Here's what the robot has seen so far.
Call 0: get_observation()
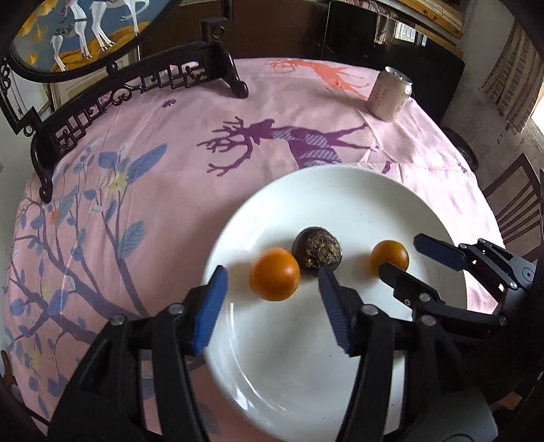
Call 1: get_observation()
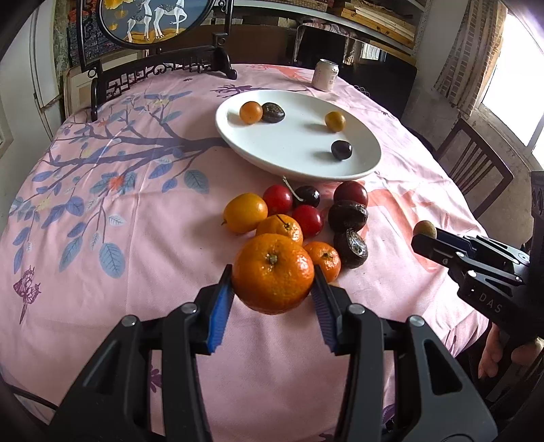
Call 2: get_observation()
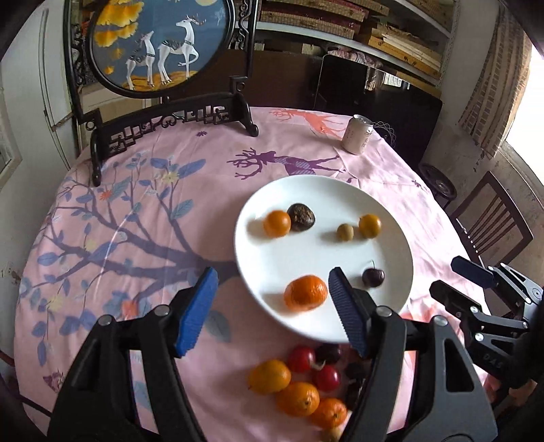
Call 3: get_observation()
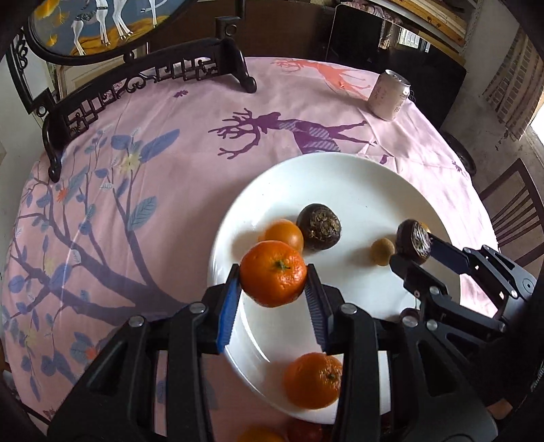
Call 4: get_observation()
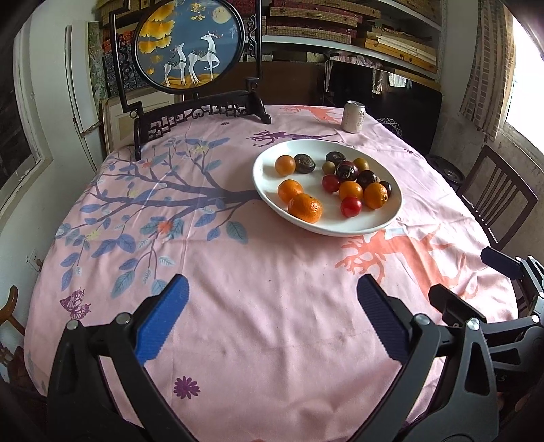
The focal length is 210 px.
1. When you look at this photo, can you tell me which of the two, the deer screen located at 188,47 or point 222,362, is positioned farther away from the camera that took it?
the deer screen located at 188,47
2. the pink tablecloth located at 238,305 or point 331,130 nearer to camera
the pink tablecloth located at 238,305
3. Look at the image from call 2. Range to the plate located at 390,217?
30.4 cm
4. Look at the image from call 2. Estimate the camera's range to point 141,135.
37.7 cm
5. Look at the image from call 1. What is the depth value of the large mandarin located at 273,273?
9.9 cm
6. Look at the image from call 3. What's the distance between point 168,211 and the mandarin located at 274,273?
14.1 cm
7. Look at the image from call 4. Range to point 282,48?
105.4 cm
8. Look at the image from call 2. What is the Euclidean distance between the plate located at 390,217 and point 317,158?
20.6 cm
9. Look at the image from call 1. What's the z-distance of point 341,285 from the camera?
18.0 cm
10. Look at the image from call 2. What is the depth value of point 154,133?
42.9 cm
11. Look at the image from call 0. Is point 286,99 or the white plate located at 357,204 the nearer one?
the white plate located at 357,204
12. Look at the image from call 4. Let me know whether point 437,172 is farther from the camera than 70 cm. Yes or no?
no
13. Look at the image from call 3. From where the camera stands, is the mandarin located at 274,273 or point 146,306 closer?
the mandarin located at 274,273
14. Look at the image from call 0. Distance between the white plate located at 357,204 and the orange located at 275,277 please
11.8 cm
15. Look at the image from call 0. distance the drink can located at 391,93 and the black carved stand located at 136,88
41.4 cm
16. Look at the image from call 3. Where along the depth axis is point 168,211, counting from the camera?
19.1 cm
